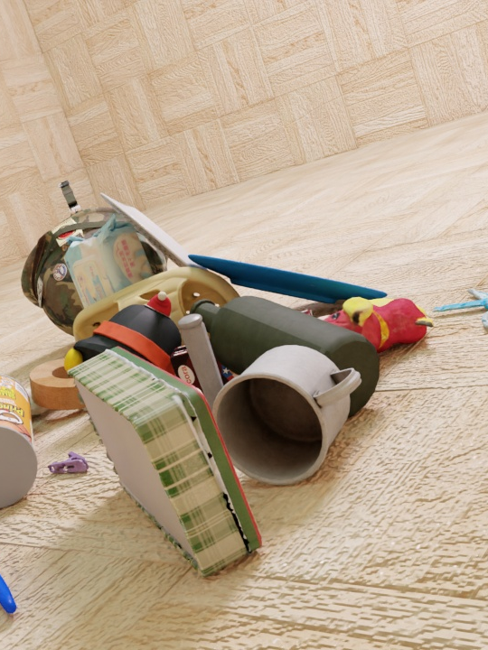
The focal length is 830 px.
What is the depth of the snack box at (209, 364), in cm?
80.9
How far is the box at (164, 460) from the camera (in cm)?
57.5
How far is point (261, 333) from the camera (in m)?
0.679
